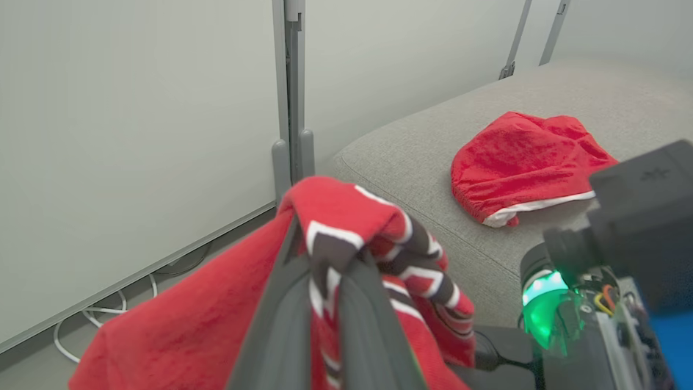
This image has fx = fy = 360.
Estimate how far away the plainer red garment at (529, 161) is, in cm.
43.2
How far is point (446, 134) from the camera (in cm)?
57.9
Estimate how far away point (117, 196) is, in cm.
59.8
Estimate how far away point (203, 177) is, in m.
0.703
